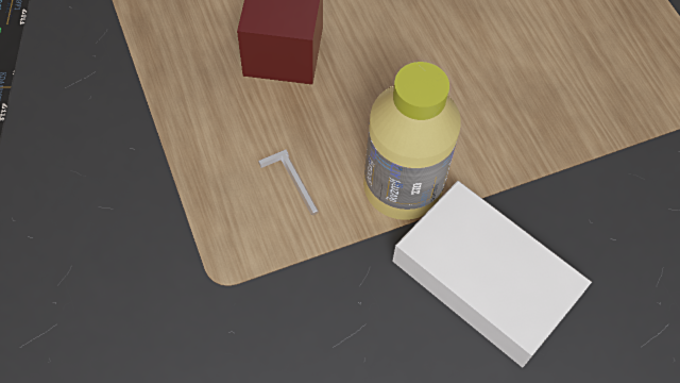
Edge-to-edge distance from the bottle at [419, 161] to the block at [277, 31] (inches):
2.9 inches
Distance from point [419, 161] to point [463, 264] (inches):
2.8 inches
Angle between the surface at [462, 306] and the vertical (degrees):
1°
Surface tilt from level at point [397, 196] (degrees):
90°
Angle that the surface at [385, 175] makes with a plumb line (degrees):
0°
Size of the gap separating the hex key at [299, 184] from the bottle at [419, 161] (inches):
1.3 inches
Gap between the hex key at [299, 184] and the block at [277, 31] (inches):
2.2 inches
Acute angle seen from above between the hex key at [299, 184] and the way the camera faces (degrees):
30°
